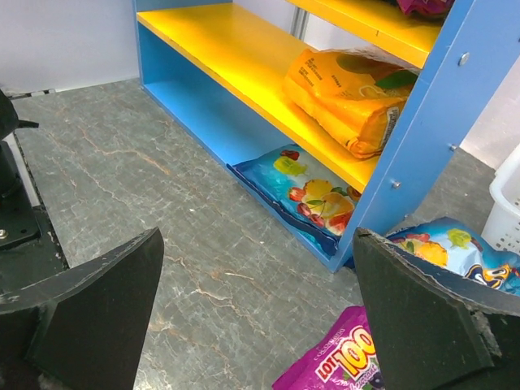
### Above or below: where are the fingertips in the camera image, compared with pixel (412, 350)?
above

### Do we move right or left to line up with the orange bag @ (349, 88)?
right

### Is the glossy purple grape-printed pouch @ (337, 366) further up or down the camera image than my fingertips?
down

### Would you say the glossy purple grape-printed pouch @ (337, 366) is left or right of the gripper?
right

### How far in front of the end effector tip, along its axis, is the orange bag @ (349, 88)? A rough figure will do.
24 centimetres

